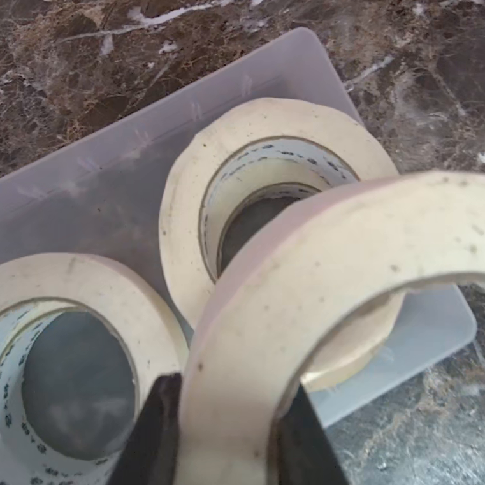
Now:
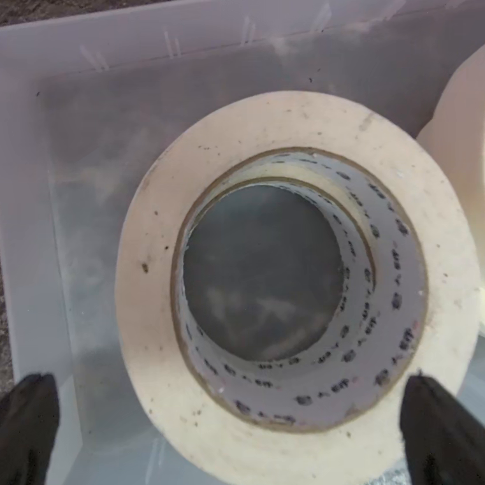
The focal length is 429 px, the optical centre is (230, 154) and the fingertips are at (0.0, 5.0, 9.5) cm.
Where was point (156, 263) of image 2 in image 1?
out of view
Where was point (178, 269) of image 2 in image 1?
out of view
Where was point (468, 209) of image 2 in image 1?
[161, 304]
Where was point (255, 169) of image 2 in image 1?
[8, 322]
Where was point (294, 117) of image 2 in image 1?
[17, 279]
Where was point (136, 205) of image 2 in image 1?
out of view
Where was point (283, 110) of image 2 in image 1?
[9, 276]
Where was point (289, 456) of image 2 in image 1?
out of view
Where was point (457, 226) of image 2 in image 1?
[152, 321]
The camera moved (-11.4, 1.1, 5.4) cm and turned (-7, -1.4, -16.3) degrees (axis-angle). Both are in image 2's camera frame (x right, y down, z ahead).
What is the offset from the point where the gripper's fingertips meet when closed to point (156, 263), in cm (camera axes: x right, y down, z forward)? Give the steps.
Match in image 1: out of view, so can't triangulate
Estimated depth ≈ 13.1 cm
Right of the camera ≈ -2.3 cm
Down from the camera ≈ 3.1 cm
Offset = (right, down, depth) − fingertips = (-2.3, 3.1, 13.1) − (0.0, 5.0, 9.5) = (-2.3, -1.9, 3.6) cm
Between the fingers? no
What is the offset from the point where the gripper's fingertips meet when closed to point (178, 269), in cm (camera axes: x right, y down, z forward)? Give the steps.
Match in image 1: out of view, so can't triangulate
Estimated depth ≈ 13.4 cm
Right of the camera ≈ -1.6 cm
Down from the camera ≈ 3.3 cm
Offset = (right, down, depth) − fingertips = (-1.6, 3.3, 13.4) − (0.0, 5.0, 9.5) = (-1.6, -1.7, 3.9) cm
Between the fingers? no
